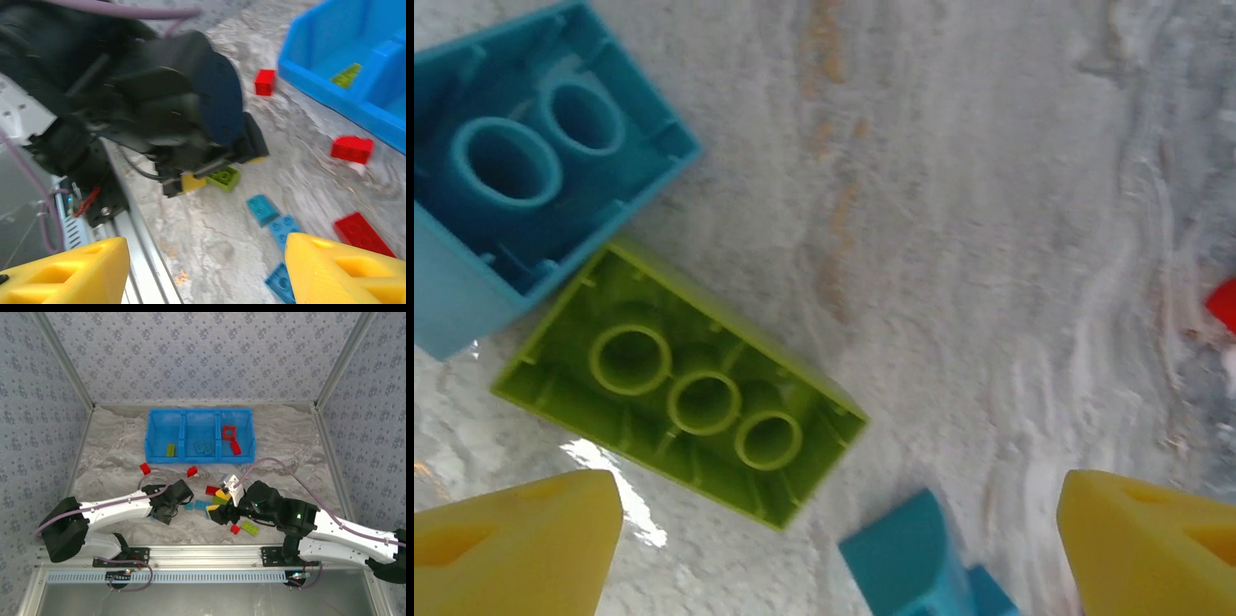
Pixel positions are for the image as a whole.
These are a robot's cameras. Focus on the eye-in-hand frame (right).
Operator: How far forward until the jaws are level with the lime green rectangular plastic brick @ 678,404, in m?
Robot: Approx. 0.010 metres.
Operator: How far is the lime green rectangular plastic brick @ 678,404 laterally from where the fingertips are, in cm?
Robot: Maybe 3.1 centimetres to the left.
